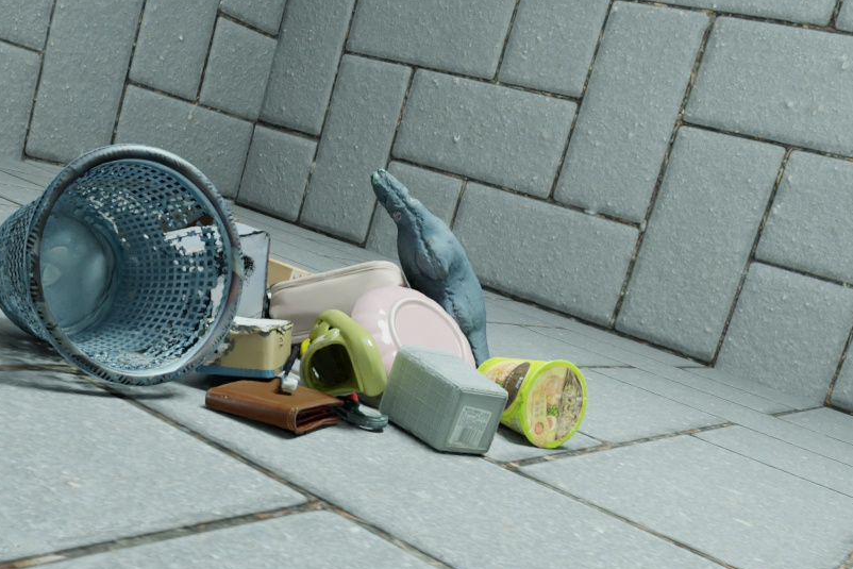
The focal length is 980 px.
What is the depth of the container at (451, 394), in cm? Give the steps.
Endpoints: (386, 383), (499, 422)
Physical span ≈ 13.4 cm
Apparent span = √((499 - 386)² + (422 - 383)²) = 120 px
Distance from the camera = focal length · physical span / apparent span = 980 · 13.4 / 120 = 109.4 cm
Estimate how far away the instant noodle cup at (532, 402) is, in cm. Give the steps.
Endpoints: (477, 369), (580, 370)
Physical span ≈ 13.1 cm
Apparent span = √((580 - 477)² + (370 - 369)²) = 103 px
Distance from the camera = focal length · physical span / apparent span = 980 · 13.1 / 103 = 124.6 cm
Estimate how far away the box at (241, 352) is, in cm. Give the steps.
Endpoints: (197, 369), (281, 369)
Physical span ≈ 9.5 cm
Apparent span = 281 - 197 = 84 px
Distance from the camera = focal length · physical span / apparent span = 980 · 9.5 / 84 = 110.8 cm
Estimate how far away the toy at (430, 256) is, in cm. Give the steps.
Endpoints: (380, 169), (478, 366)
Physical span ≈ 30.5 cm
Apparent span = √((478 - 380)² + (366 - 169)²) = 220 px
Distance from the camera = focal length · physical span / apparent span = 980 · 30.5 / 220 = 135.9 cm
